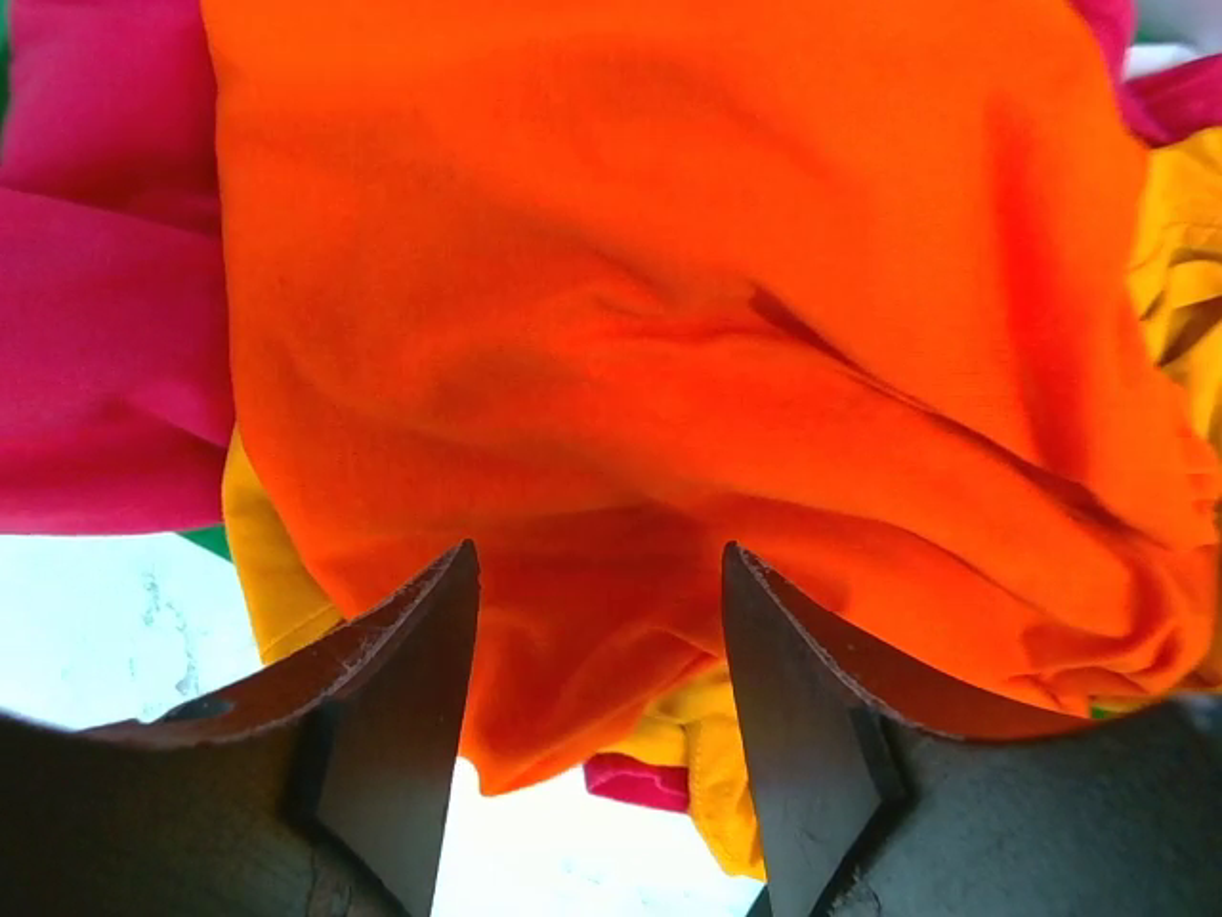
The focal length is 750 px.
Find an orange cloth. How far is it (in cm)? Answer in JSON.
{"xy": [613, 287], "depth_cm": 13.1}
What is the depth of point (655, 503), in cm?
14.9
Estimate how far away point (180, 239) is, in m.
0.155
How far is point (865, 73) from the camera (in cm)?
13.1
